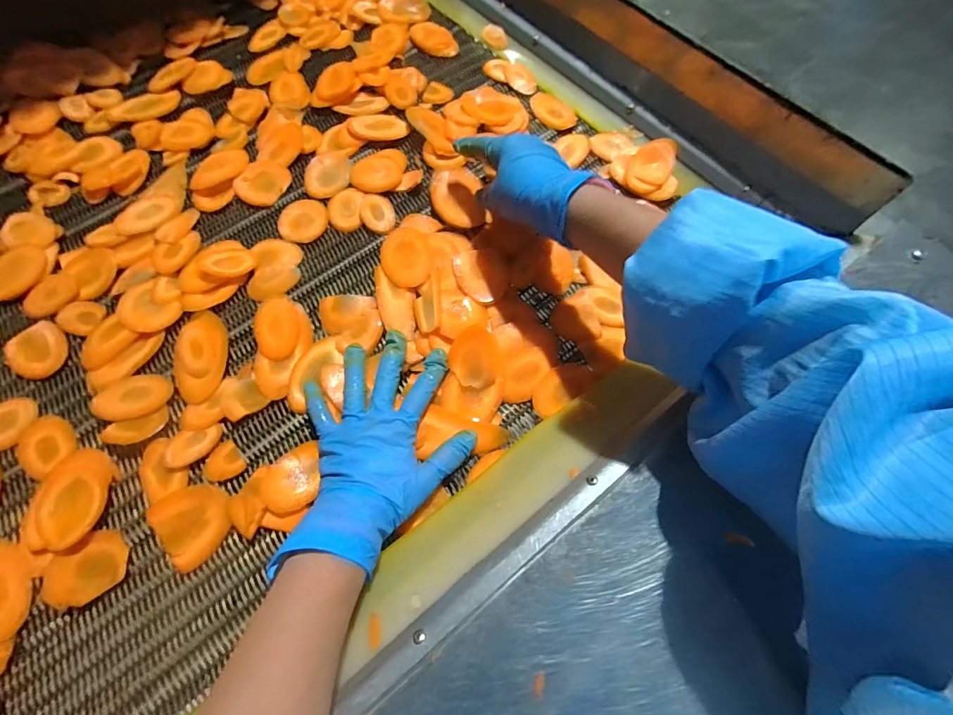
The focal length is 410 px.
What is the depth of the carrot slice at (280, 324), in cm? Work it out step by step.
Opposite edges: (276, 297), (276, 361)
Physical span ≈ 6.2 cm
Span in pixels = 361 - 297 = 64 px
Depth = focal length · physical span / span in pixels = 410 · 6.2 / 64 = 39.7 cm
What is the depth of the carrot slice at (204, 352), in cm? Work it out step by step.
Opposite edges: (204, 311), (196, 404)
Physical span ≈ 8.9 cm
Span in pixels = √((204 - 196)² + (404 - 311)²) = 93 px
Depth = focal length · physical span / span in pixels = 410 · 8.9 / 93 = 39.2 cm
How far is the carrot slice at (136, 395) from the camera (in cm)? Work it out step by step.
Opposite edges: (90, 409), (173, 386)
Physical span ≈ 7.8 cm
Span in pixels = √((173 - 90)² + (409 - 386)²) = 86 px
Depth = focal length · physical span / span in pixels = 410 · 7.8 / 86 = 37.2 cm
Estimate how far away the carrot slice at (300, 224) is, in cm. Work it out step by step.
Opposite edges: (277, 221), (328, 221)
Physical span ≈ 5.6 cm
Span in pixels = 328 - 277 = 51 px
Depth = focal length · physical span / span in pixels = 410 · 5.6 / 51 = 45.0 cm
